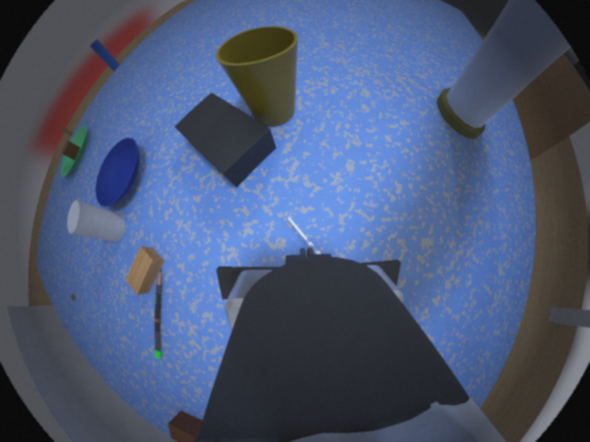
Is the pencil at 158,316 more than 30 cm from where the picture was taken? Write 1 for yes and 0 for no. 0
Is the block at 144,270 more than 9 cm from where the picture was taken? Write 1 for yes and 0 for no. 1
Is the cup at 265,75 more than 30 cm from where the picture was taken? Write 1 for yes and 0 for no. 0
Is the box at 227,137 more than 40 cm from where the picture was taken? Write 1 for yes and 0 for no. 0
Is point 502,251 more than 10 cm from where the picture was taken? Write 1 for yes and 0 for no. 1
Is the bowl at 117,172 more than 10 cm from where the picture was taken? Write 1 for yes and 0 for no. 1
